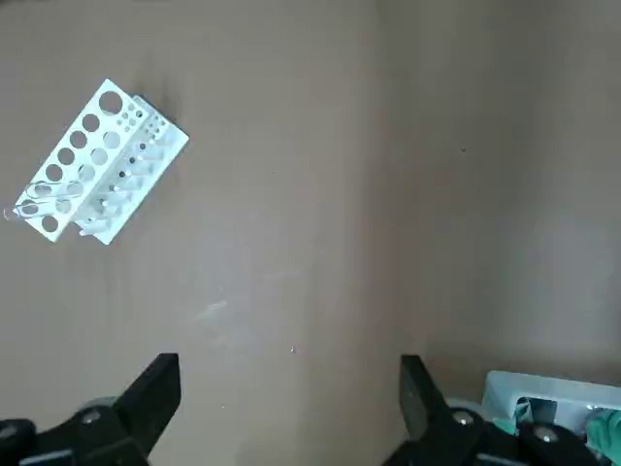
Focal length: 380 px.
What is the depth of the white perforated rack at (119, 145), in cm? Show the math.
True size ≈ 14.0 cm
Edge pixels: (57, 145), (137, 206)
Size in pixels = √((137 - 57)² + (206 - 145)²) = 101 px
Depth = focal length · true size / size in pixels = 380 · 14.0 / 101 = 52.7 cm
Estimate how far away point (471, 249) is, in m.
0.61
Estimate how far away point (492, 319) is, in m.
0.63
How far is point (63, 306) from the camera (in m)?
0.62
